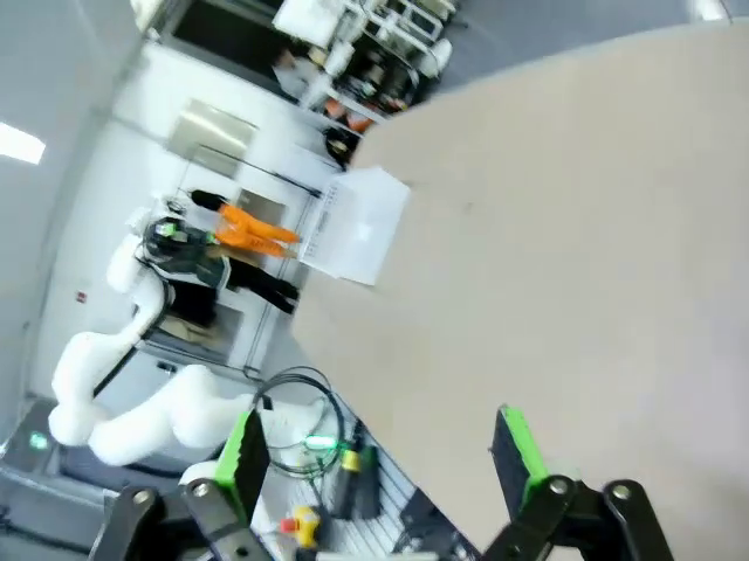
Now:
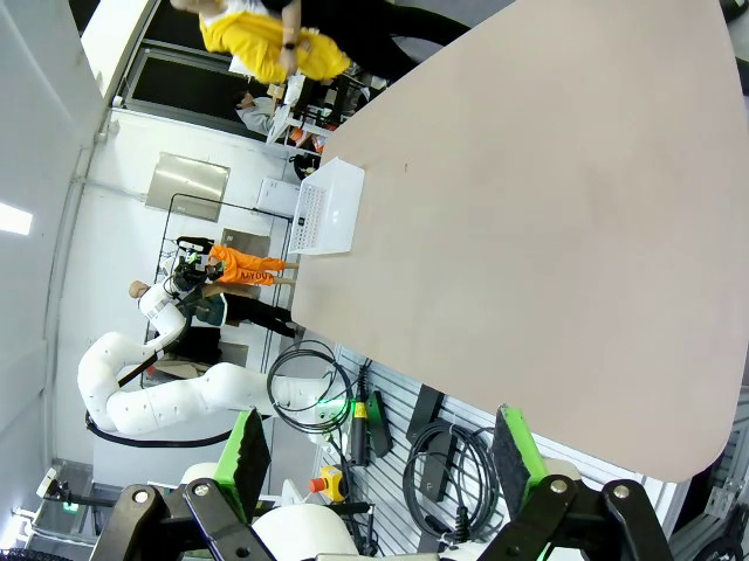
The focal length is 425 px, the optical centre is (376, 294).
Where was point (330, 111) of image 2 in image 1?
[374, 90]
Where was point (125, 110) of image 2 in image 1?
[160, 46]
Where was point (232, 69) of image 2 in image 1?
[277, 26]
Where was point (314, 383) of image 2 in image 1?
[303, 413]
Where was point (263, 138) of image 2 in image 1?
[296, 102]
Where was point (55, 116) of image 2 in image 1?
[83, 45]
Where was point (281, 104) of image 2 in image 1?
[322, 71]
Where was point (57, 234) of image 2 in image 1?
[68, 166]
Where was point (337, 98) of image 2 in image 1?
[383, 78]
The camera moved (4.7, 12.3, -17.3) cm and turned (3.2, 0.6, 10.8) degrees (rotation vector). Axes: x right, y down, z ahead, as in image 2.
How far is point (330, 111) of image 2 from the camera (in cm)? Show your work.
Match in image 1: (374, 90)
Lens distortion: too large to triangulate
Depth ≈ 296.8 cm
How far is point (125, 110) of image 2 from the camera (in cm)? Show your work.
Match in image 1: (160, 46)
Lens distortion: too large to triangulate
Depth ≈ 351.2 cm
